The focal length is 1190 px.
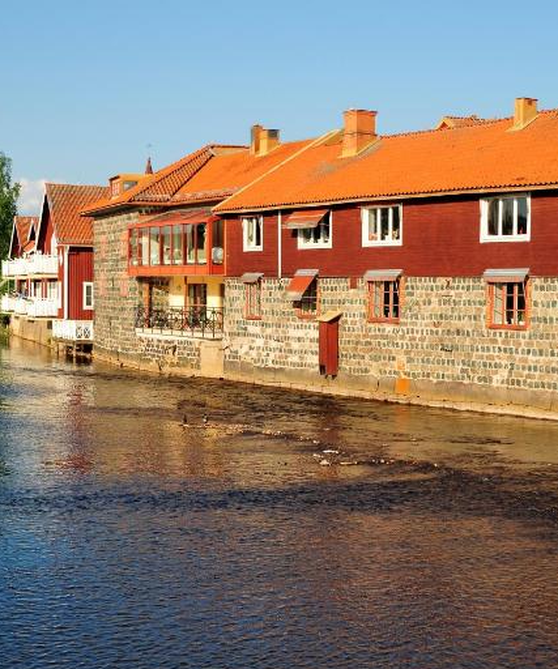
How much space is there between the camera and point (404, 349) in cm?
3807

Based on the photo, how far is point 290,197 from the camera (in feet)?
141

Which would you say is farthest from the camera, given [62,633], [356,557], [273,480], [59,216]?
[59,216]

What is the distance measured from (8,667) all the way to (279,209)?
3336cm

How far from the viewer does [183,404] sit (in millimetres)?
37542

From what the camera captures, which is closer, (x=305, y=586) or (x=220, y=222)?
(x=305, y=586)

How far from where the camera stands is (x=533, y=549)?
1617 centimetres

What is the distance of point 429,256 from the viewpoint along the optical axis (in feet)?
122

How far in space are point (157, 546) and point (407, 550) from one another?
3.38m

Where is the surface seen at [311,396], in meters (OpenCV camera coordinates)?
(1.11, 2.10, 40.21)

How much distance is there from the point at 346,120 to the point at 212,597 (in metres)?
34.4

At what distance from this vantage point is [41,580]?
46.5ft

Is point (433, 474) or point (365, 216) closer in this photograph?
point (433, 474)

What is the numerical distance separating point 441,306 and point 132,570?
76.3ft

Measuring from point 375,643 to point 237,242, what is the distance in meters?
35.2

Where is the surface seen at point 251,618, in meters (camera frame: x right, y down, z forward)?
(-0.29, 3.04, 12.66)

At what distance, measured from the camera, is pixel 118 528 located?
56.8ft

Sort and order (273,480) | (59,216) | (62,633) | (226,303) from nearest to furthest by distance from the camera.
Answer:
(62,633), (273,480), (226,303), (59,216)

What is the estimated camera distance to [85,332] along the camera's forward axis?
65.8 m

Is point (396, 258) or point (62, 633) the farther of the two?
point (396, 258)

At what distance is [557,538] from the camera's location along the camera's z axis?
55.4 ft

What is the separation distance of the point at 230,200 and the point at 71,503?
28583 mm

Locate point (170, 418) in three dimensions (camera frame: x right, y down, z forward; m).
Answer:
(-3.03, 2.36, 33.17)
